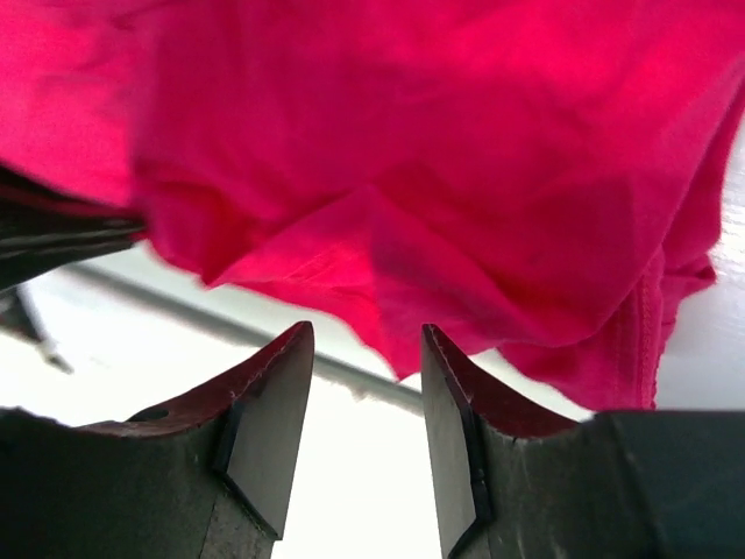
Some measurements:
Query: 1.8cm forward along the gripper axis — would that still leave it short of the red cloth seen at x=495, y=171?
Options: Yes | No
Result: Yes
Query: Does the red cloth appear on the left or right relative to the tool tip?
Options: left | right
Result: right
